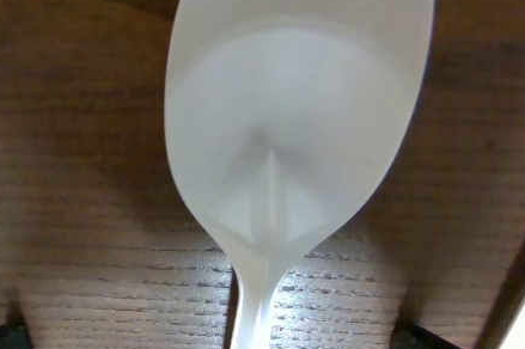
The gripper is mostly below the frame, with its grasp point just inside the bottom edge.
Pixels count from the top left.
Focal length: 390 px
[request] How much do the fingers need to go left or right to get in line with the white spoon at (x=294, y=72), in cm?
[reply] 1.5 centimetres right, approximately.
